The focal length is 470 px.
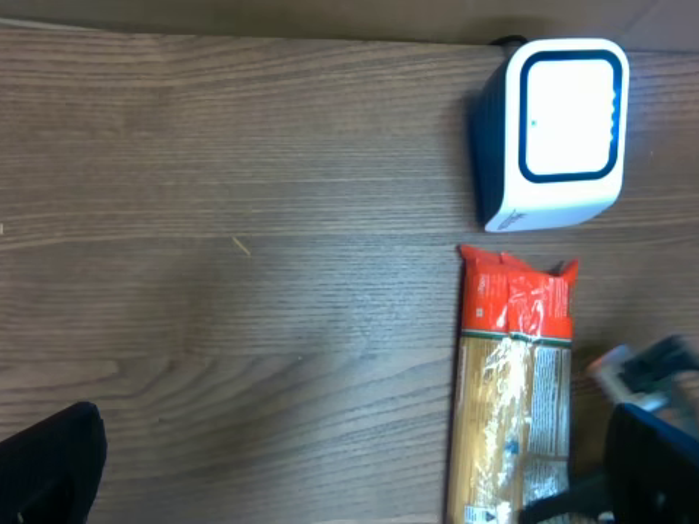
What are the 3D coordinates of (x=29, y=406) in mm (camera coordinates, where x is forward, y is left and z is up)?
(328, 225, -102)

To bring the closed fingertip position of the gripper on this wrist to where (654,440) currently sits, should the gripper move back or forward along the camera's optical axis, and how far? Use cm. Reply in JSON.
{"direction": "back", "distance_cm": 1.8}

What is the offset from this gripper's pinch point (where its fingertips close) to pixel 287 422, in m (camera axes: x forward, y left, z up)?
(0.251, 0.044, -0.084)

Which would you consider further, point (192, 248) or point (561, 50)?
point (192, 248)

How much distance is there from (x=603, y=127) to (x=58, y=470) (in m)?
0.35

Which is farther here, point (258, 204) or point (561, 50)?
point (258, 204)

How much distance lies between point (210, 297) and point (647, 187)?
1.229ft

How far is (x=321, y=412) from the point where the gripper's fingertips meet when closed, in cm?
26.7

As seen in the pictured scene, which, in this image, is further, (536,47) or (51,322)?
(51,322)

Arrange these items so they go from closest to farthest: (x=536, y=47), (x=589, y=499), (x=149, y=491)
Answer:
(x=589, y=499), (x=536, y=47), (x=149, y=491)

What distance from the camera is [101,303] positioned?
1.124 ft

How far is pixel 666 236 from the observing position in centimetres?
40.0

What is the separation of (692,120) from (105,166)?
0.50m

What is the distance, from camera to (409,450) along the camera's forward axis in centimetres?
35.3

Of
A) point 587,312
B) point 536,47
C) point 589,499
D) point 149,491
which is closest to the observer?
point 589,499

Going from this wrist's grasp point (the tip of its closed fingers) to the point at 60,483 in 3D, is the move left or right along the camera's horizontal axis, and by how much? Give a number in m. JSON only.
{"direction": "left", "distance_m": 0.049}

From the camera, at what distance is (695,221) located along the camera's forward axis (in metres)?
0.41

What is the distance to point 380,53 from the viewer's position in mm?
394

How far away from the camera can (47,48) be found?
0.36 metres

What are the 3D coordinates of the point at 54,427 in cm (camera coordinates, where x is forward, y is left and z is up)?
(8.0, 5.1, -2.8)

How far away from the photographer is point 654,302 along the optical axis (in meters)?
0.39

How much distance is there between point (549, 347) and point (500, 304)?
0.05 m

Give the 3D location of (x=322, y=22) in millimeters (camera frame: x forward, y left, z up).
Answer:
(376, 22, 191)

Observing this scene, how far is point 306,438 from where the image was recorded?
34.6 cm

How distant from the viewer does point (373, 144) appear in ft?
1.25

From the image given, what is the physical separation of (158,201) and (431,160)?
21.7 cm

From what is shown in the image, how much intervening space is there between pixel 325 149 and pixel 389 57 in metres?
0.10
